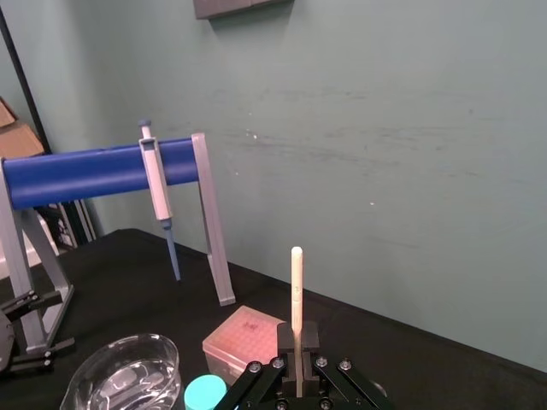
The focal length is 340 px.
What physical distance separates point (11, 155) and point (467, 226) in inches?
70.32

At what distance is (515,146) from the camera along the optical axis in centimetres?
57.2

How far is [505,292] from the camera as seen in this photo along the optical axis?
665 millimetres

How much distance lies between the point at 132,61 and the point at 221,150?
438 millimetres

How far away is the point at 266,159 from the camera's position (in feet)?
2.941

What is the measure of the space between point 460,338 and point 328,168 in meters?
0.492

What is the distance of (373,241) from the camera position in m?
0.798

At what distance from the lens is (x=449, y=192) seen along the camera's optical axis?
661mm

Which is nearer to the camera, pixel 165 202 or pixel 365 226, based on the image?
pixel 165 202

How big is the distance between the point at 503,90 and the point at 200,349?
2.082ft

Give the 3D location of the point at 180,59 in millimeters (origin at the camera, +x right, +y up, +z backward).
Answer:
(-271, 427, -943)

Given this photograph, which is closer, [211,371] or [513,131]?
[211,371]

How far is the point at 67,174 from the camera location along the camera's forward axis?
0.480 meters

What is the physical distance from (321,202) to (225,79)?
0.407 meters

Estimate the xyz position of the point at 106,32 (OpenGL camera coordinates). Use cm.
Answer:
(-55.7, 58.4, -108.9)

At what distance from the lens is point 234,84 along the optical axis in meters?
0.868

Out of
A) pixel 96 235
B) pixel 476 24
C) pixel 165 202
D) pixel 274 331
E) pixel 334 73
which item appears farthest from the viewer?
pixel 96 235

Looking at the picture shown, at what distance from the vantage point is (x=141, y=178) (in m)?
0.508

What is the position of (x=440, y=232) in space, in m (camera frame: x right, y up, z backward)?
(0.341, -0.047, -0.698)

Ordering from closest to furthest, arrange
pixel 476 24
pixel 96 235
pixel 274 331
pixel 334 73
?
pixel 274 331, pixel 476 24, pixel 334 73, pixel 96 235

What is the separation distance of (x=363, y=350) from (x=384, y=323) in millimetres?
65

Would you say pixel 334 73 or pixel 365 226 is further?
pixel 365 226

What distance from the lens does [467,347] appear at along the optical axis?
447 mm
